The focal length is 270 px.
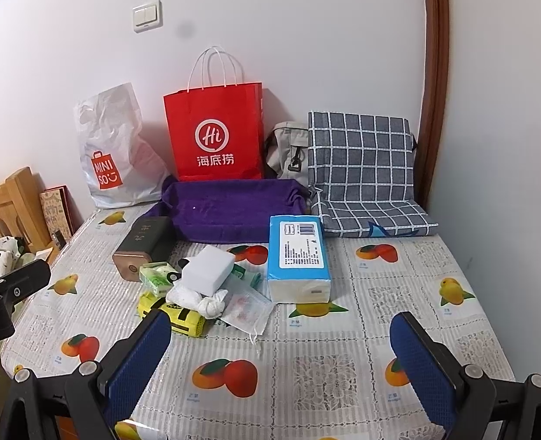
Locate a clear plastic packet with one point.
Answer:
[247,307]

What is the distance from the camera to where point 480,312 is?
32.9 centimetres

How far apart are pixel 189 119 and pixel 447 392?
26.61 inches

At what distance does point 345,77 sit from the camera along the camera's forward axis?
0.649 meters

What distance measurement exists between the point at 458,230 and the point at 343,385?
55.9cm

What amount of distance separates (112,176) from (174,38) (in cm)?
41.2

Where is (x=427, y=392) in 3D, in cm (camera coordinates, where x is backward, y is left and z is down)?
(-6.4, -5.2, 5.7)

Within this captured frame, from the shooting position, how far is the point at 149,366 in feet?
0.263

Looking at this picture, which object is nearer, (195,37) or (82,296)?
(82,296)

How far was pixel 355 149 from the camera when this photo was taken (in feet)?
1.921

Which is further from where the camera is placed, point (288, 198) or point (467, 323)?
point (288, 198)

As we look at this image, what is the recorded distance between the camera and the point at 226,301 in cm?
36.3

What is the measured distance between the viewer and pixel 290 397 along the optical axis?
26.6 cm

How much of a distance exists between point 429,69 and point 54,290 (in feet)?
3.559

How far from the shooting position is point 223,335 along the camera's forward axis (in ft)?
1.132

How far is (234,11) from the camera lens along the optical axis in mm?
553

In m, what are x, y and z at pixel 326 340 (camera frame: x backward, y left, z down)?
(-0.332, -0.076, 0.162)

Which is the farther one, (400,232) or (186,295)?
(400,232)
